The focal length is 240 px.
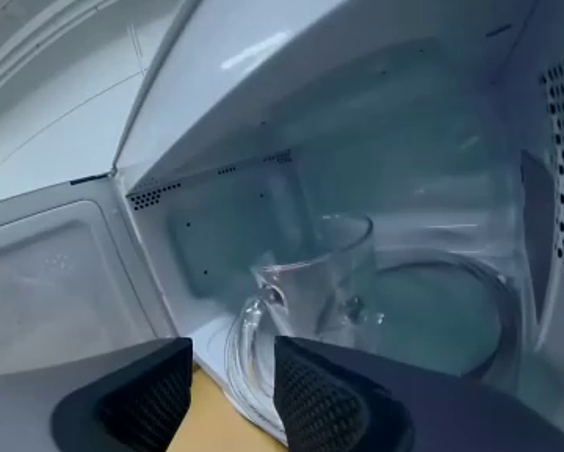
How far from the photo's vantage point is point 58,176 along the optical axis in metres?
1.584

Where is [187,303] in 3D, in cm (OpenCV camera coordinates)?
(-10.9, 9.3, 25.6)

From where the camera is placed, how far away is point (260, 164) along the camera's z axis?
0.344m

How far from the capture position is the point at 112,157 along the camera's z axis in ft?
5.351

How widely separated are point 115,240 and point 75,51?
2.672 metres

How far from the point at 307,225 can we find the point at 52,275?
0.356m

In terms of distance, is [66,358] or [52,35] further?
[52,35]

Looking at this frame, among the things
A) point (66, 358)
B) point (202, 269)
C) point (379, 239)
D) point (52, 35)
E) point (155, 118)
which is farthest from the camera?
point (52, 35)

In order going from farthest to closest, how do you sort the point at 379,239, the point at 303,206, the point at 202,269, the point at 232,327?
the point at 303,206, the point at 379,239, the point at 202,269, the point at 232,327

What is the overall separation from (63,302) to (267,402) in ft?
0.636

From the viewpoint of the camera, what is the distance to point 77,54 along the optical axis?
1.384 m

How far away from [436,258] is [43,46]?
2.762 metres

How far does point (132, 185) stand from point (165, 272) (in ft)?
0.353

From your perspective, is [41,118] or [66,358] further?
[41,118]

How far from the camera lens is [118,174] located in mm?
198

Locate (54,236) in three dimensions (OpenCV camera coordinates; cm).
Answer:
(-20.0, 1.1, 15.1)

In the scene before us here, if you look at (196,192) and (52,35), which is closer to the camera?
(196,192)

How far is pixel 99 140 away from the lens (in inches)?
62.57

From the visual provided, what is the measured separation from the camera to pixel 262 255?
1.208 ft

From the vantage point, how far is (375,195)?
327 mm

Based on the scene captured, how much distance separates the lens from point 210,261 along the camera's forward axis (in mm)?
300

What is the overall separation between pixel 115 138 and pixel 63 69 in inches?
39.98

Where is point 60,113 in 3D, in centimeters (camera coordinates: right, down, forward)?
(-202.2, -107.3, 147.5)
